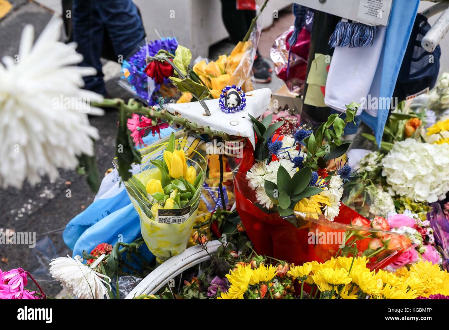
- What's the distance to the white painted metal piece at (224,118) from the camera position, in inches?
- About 51 inches.
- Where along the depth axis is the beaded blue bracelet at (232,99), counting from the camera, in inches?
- About 53 inches.
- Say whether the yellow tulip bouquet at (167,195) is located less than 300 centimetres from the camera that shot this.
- Yes.
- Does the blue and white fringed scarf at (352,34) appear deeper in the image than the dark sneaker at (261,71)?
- No.
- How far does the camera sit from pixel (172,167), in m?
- About 1.32 metres.
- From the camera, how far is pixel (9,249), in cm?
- About 255 centimetres.
